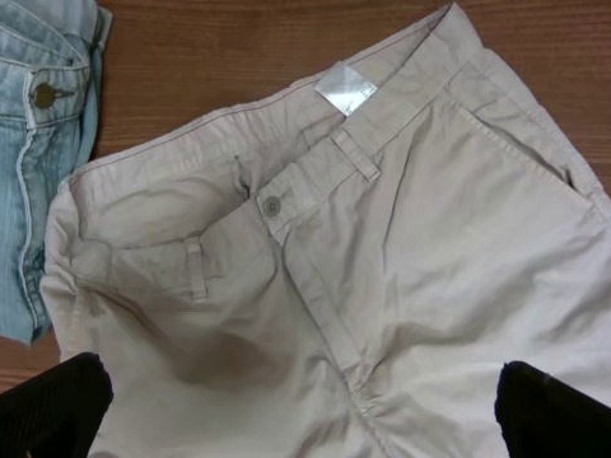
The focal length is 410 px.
Prompt: Measure the spot at pixel (609, 125) to the spot at pixel (476, 47), straight line. [centimeters]
Response: 13.7cm.

Prompt: What's the distance to the spot at pixel (175, 351) from the camera position, in centimeters?
Response: 35.7cm.

Prompt: What distance is the spot at pixel (498, 37) from the camera at, in centimeters?
Response: 36.9cm.

